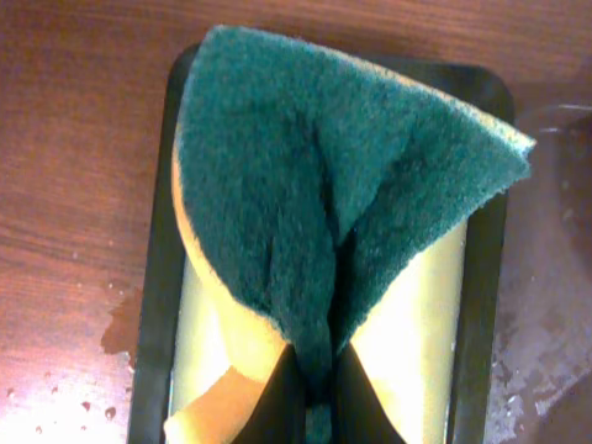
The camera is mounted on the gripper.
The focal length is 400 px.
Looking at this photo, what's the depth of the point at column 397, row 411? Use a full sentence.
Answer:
From the lens, the point at column 397, row 411 is about 241 mm away.
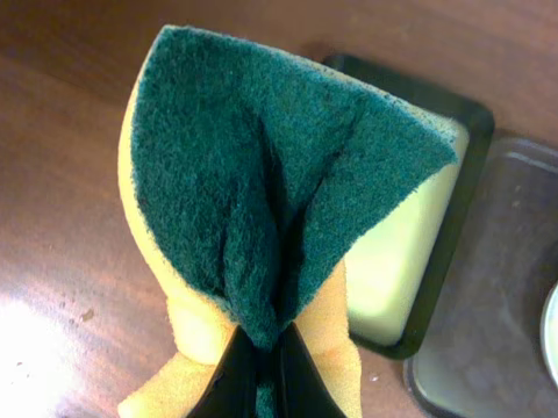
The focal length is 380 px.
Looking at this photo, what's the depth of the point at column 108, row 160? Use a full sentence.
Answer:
From the lens, the point at column 108, row 160 is about 419 mm away.
